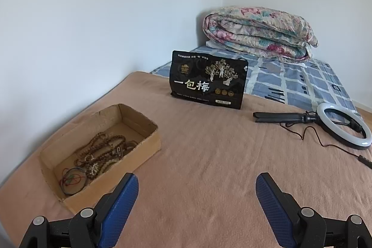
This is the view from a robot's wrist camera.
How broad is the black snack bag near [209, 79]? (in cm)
15.4 centimeters
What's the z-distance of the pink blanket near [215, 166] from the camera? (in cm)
38.7 centimeters
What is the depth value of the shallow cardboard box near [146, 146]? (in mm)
367 millimeters
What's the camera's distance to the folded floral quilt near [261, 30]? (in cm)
99.2 centimeters
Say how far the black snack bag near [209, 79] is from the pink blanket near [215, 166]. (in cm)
27.8 centimeters
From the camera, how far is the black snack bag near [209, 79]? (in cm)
54.6 centimeters
